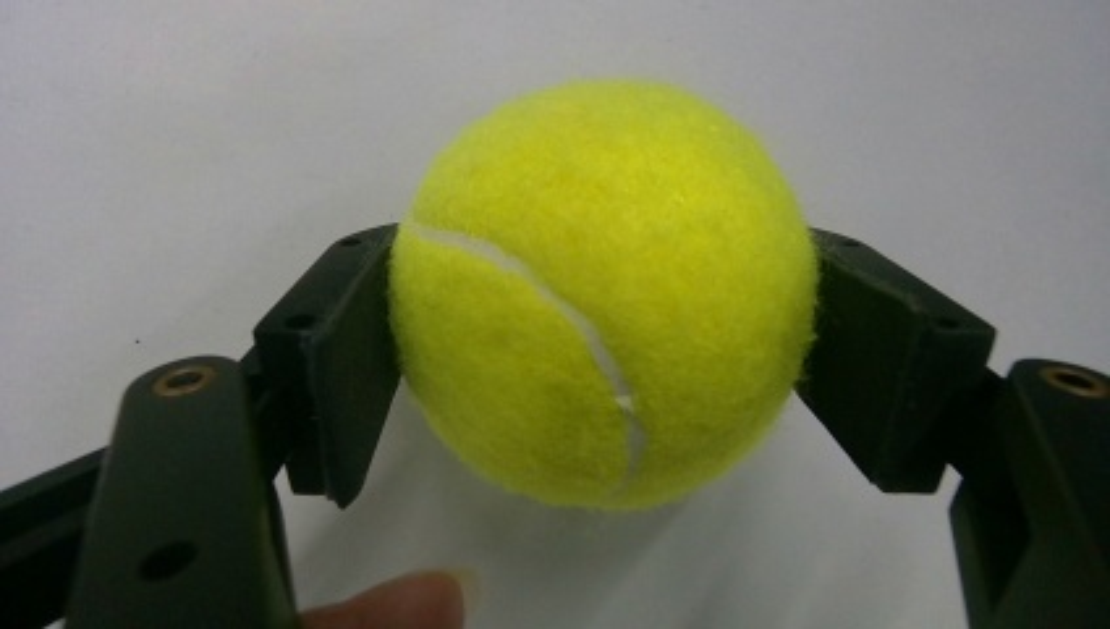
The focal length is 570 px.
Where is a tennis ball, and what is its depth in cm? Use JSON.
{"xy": [603, 268], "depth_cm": 7.4}
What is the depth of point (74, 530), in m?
0.064
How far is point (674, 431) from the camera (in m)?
0.080
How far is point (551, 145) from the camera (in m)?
0.079
